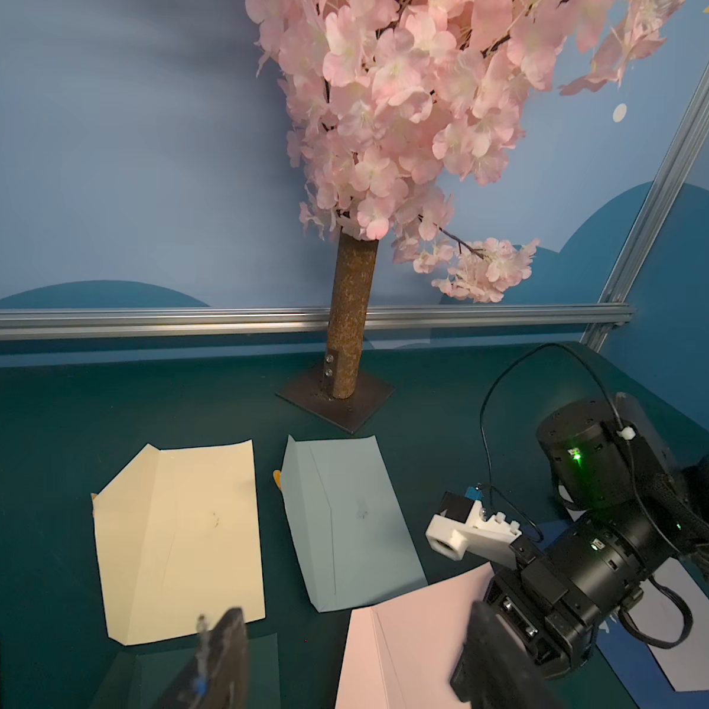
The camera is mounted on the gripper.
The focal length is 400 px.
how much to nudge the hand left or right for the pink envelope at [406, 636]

1.7 inches right.

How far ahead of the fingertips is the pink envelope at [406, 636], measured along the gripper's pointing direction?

Roughly 6.0 inches.

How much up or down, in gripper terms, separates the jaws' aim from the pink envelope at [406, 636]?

9.6 inches down.

